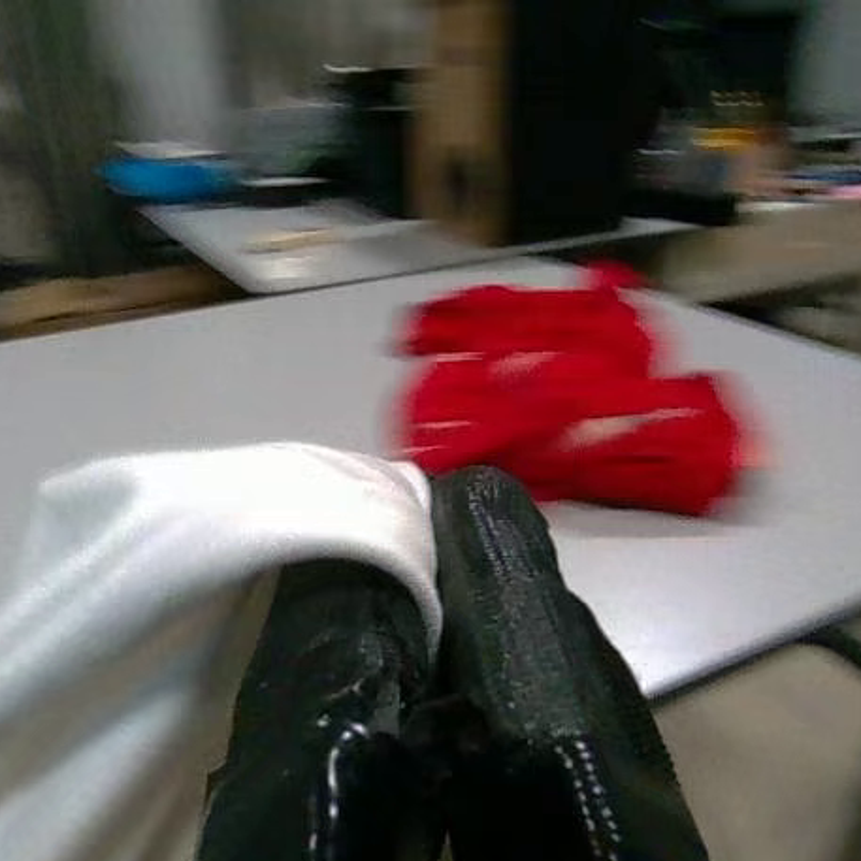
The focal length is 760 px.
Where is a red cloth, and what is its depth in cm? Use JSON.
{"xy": [649, 441], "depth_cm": 45.2}
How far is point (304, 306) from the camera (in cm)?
84.8
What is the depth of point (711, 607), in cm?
37.9
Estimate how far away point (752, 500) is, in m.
0.454
